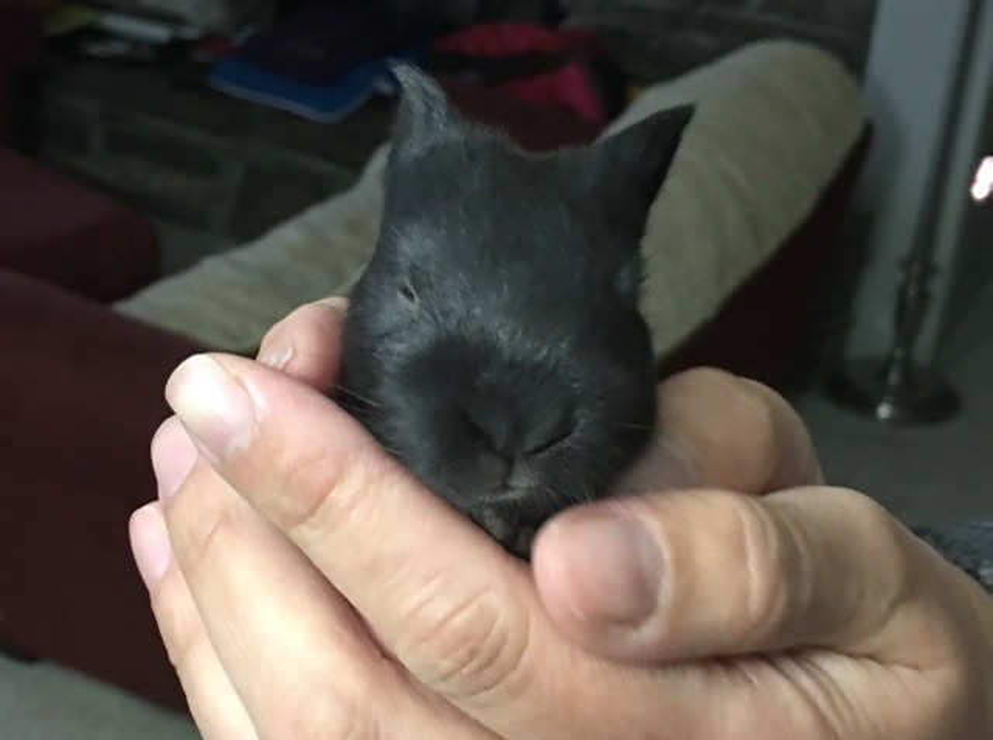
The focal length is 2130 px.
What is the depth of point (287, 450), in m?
0.749
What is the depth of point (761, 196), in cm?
170.1
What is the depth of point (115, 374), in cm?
132.3
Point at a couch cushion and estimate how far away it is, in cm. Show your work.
Pixel: (683, 241)
Edge pixels: (118, 309), (857, 135)
Size in pixels = √((857 - 118)² + (309 - 135)²) = 759 px
Physical size ≈ 60.0 cm
Distance = focal length × physical size / size in pixels = 2130 × 60.0 / 759 = 168.4 cm
